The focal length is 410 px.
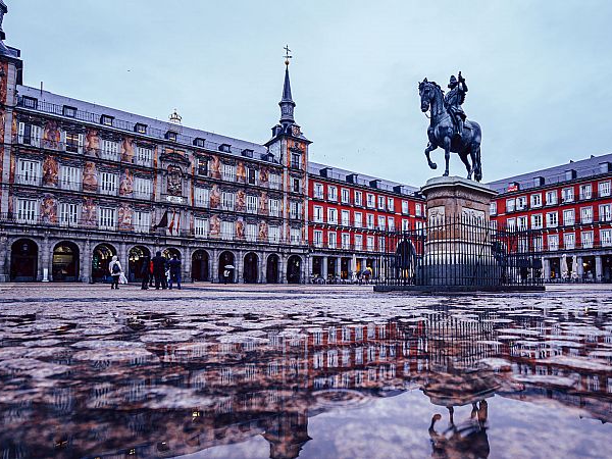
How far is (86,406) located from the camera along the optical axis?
2.43 ft

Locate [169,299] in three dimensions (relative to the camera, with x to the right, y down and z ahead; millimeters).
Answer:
(-1724, 889, 5304)

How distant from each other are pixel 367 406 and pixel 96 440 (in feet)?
1.42

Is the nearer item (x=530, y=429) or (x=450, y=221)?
(x=530, y=429)

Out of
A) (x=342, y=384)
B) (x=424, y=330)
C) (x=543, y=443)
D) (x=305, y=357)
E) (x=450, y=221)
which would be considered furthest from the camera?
(x=450, y=221)

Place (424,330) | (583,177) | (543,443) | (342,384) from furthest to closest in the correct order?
(583,177)
(424,330)
(342,384)
(543,443)

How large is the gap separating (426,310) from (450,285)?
545cm

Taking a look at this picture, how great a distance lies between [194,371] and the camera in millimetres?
1039

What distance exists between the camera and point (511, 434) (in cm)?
59

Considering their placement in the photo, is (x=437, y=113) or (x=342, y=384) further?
(x=437, y=113)

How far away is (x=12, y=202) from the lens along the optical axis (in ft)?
79.4

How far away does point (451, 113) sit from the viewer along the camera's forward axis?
967 cm

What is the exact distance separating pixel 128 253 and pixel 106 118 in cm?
925

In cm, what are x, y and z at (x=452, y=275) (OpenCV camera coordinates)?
(307, 97, 834)

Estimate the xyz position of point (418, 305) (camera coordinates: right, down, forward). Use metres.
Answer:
(1.04, 0.70, 3.68)

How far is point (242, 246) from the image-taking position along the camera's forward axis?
3164cm

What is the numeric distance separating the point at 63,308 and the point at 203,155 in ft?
95.4

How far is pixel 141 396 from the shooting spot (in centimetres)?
81

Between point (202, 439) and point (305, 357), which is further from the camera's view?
point (305, 357)

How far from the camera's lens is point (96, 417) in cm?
68

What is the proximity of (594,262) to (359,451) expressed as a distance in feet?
137

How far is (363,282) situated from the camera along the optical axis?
30.5 meters

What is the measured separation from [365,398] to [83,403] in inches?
20.4
